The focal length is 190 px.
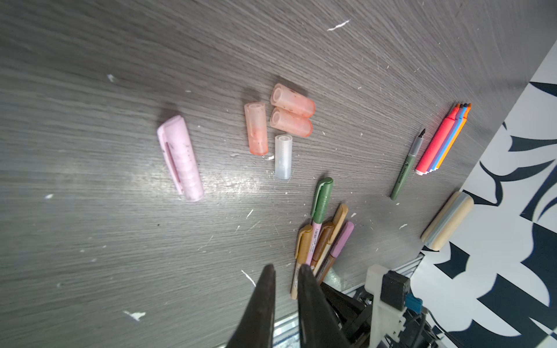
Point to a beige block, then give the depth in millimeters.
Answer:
(447, 221), 547 millimeters

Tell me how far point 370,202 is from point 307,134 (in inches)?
8.22

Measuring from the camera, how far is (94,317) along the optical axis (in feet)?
0.51

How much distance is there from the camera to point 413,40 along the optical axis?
21.5cm

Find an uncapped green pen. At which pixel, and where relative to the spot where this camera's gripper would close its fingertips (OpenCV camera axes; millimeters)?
[407, 168], offset (200, -47, 226)

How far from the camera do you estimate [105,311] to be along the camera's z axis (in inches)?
6.22

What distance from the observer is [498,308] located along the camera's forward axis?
0.56 meters

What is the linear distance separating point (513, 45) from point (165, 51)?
58.2 cm

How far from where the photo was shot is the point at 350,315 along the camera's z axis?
10.72 inches

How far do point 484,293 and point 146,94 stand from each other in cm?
92.2

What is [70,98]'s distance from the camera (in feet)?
0.33

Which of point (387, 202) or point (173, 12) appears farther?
point (387, 202)

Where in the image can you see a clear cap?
(283,157)

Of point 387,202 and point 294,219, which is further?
point 387,202

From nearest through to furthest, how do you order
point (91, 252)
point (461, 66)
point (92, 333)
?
point (91, 252), point (92, 333), point (461, 66)

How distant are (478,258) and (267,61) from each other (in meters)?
0.84

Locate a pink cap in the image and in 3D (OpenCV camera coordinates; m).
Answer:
(180, 158), at (-0.069, -0.005, 0.127)

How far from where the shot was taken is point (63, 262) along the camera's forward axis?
0.13 metres

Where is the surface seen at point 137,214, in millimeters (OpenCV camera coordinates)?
(-107, 32, 140)

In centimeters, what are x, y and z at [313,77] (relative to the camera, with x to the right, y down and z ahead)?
(2.4, -7.1, 16.8)

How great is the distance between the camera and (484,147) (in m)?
0.55
